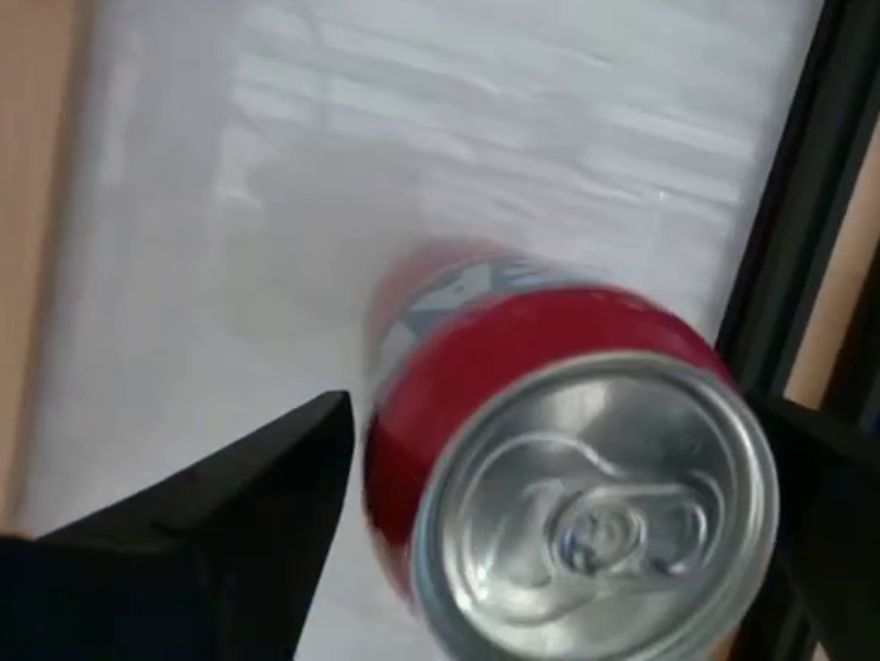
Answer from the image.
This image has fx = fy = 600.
the red can at x=570, y=485 from gripper fingertips (inches):
1.1
